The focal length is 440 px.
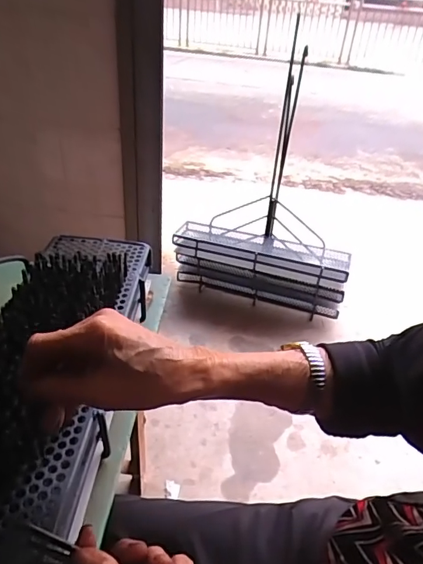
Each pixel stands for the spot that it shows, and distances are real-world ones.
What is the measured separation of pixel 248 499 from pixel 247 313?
2.383ft

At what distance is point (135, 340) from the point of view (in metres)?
0.319

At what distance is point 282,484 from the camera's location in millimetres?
1116

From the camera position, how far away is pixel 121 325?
1.063ft

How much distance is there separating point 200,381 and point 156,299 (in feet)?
1.257

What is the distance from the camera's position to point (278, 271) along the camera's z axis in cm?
154.4

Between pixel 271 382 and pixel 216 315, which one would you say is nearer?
pixel 271 382

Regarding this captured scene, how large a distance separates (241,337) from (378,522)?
114.1 centimetres

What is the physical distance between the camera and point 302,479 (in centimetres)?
113.4

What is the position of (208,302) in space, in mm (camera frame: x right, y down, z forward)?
(-11, 80, 1717)

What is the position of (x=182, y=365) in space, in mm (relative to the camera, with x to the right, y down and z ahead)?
(-21, 61, 325)

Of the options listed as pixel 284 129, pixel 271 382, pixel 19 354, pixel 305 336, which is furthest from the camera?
pixel 305 336

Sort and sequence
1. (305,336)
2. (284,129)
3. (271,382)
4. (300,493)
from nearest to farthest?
(271,382) < (300,493) < (284,129) < (305,336)

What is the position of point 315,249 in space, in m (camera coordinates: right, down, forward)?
(0.365, -0.113, 1.549)

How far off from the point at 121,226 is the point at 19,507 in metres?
1.336

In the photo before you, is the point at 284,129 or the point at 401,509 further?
the point at 284,129

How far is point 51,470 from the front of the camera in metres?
0.374

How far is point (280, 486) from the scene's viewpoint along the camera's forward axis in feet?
3.657

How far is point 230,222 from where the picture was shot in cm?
165.5

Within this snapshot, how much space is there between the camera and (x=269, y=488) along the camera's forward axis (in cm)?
110.1

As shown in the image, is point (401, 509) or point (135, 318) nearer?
point (401, 509)

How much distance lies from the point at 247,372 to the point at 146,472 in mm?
854

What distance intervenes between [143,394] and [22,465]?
0.146m
